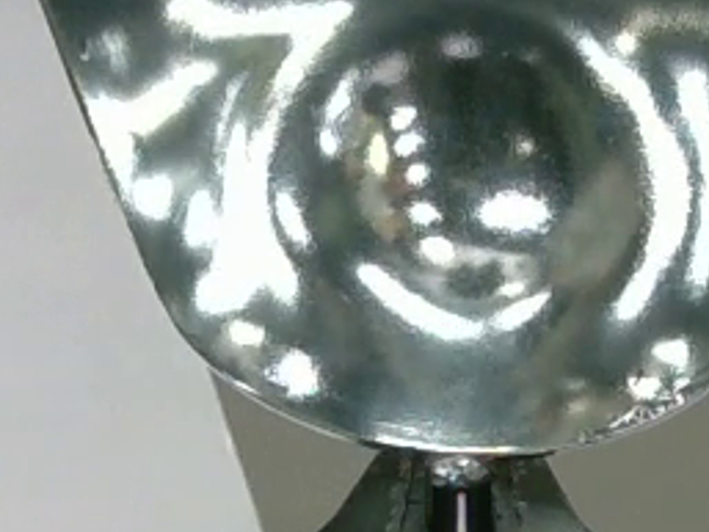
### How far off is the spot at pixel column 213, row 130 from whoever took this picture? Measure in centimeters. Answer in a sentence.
Looking through the camera, the spot at pixel column 213, row 130 is about 9.7cm away.

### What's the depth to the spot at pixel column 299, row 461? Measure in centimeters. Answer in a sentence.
Looking through the camera, the spot at pixel column 299, row 461 is about 58.3cm away.

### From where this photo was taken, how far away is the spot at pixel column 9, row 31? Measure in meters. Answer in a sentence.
The camera sees the spot at pixel column 9, row 31 at a depth of 0.525m.

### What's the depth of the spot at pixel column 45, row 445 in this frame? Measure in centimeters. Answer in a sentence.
From the viewpoint of this photo, the spot at pixel column 45, row 445 is 54.5cm away.

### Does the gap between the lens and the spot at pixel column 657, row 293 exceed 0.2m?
no

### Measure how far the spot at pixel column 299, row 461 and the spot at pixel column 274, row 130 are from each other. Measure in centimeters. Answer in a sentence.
The estimated distance from the spot at pixel column 274, row 130 to the spot at pixel column 299, row 461 is 50.1cm.

